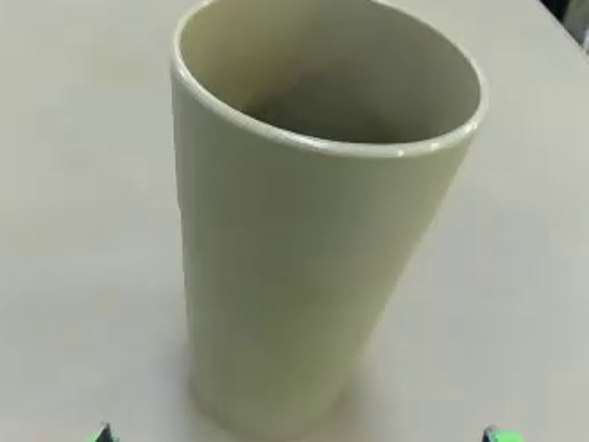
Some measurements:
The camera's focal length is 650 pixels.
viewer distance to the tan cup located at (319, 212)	15.5 cm
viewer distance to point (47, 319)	27.9 cm
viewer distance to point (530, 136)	44.4 cm
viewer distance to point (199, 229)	18.2 cm
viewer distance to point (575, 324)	32.4 cm
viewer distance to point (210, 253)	18.4 cm
